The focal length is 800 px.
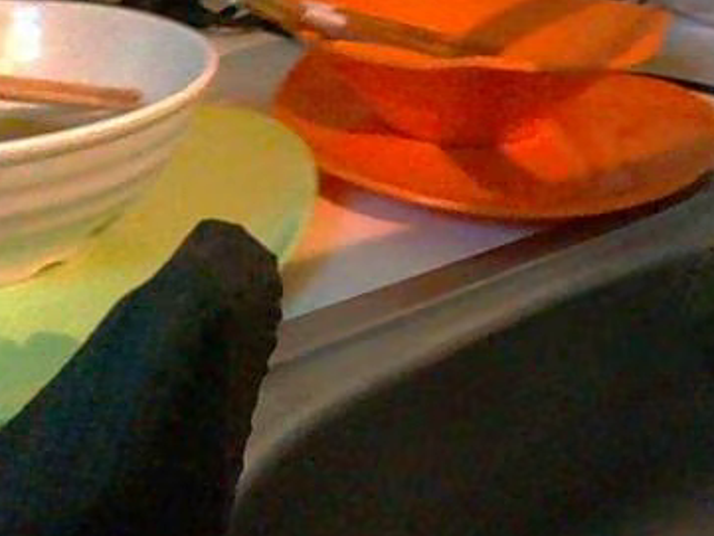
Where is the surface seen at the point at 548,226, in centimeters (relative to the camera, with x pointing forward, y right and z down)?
(31.4, 7.7, -1.7)

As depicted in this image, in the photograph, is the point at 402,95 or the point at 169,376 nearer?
the point at 169,376

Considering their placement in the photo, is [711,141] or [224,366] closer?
[224,366]

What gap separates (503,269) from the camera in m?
0.29

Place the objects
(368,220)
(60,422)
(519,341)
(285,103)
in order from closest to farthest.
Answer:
(60,422) < (519,341) < (368,220) < (285,103)

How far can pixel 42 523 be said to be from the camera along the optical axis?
0.06 metres

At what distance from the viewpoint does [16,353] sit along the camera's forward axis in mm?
225

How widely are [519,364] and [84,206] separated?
149 millimetres

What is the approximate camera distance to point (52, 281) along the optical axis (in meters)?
0.25

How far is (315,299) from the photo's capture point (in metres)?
0.27

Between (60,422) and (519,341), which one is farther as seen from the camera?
(519,341)

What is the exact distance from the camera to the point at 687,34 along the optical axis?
0.46 m

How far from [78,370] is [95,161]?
15.6 centimetres

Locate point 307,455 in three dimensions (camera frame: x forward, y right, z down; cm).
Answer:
(22.4, -1.3, 5.1)

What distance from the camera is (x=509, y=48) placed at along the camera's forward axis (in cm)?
42.7

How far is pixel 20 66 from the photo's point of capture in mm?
310

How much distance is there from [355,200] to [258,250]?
23.2 cm

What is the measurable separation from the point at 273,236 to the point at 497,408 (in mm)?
97

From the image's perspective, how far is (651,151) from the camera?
355mm

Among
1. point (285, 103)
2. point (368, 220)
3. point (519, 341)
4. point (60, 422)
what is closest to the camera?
point (60, 422)

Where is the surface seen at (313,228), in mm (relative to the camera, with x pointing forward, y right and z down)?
(307, -16, -16)

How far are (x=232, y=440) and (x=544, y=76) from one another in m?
0.26

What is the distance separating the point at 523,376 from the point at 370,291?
0.06 m
